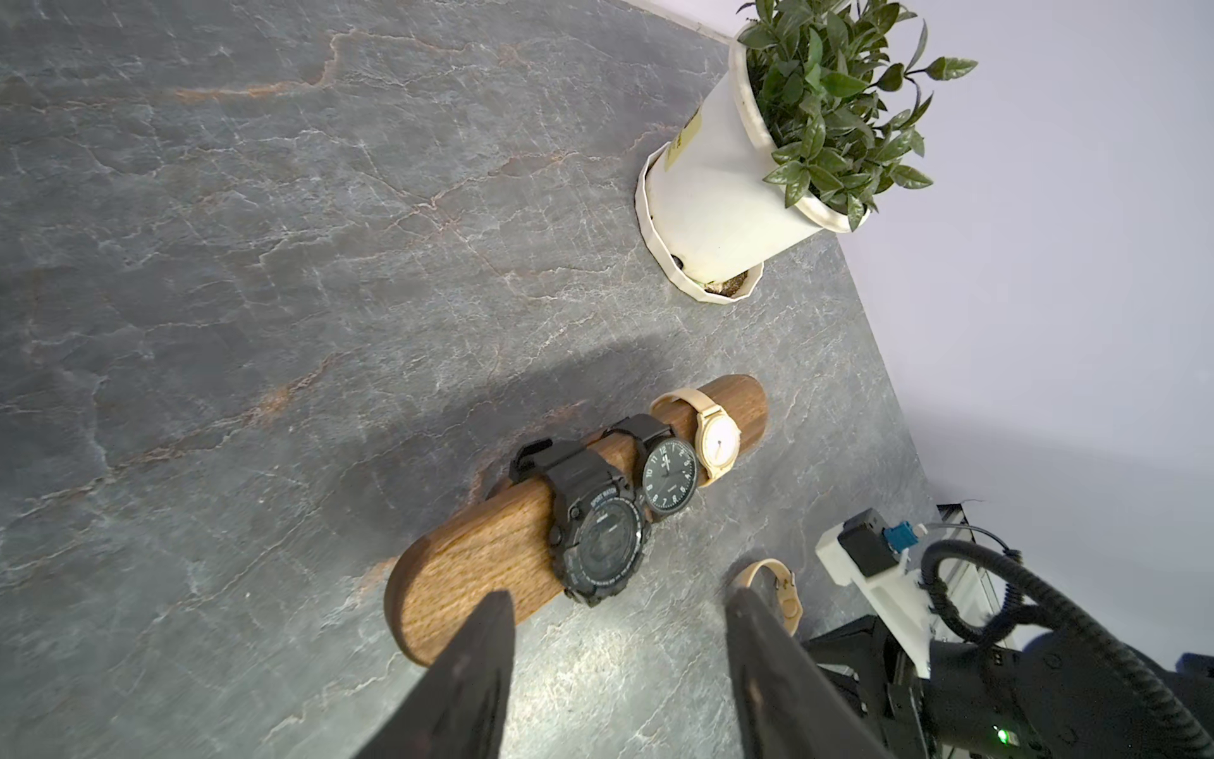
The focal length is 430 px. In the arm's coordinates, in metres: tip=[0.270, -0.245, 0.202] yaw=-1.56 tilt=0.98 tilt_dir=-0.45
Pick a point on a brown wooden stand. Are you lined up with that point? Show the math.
Brown wooden stand: pixel (487, 551)
Spot straight below the gripper: (475, 588)
Gap right in the image ≈ 0.003 m
Gap up in the image ≈ 0.013 m
Image right, in the arm's axes = (cos(yaw), sin(yaw)) = (cos(-1.56), sin(-1.56)) = (0.011, -1.000)
Image up, in the arm's axes = (-sin(yaw), cos(yaw)) = (1.000, 0.011)
Move = gap right × image right + gap up × image up = 0.003 × (0.011, -1.000) + 0.013 × (1.000, 0.011) = (0.013, -0.003) m
Goal = tip + move = (0.270, -0.245) + (0.013, -0.003) = (0.283, -0.248) m
Length of the move = √(0.013² + (-0.003)²) = 0.013 m
Lined up (within 0.02 m)? 0.013 < 0.02, so yes
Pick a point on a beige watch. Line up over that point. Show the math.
Beige watch: pixel (718, 436)
Spot straight below the gripper: (475, 588)
Gap right in the image ≈ 0.134 m
Gap up in the image ≈ 0.074 m
Image right, in the arm's axes = (cos(yaw), sin(yaw)) = (cos(-1.56), sin(-1.56)) = (0.011, -1.000)
Image up, in the arm's axes = (-sin(yaw), cos(yaw)) = (1.000, 0.011)
Move = gap right × image right + gap up × image up = 0.134 × (0.011, -1.000) + 0.074 × (1.000, 0.011) = (0.075, -0.133) m
Goal = tip + move = (0.270, -0.245) + (0.075, -0.133) = (0.345, -0.378) m
Length of the move = √(0.075² + (-0.133)²) = 0.153 m
Lined up before the move (within 0.02 m)? 0.153 ≥ 0.02, so no
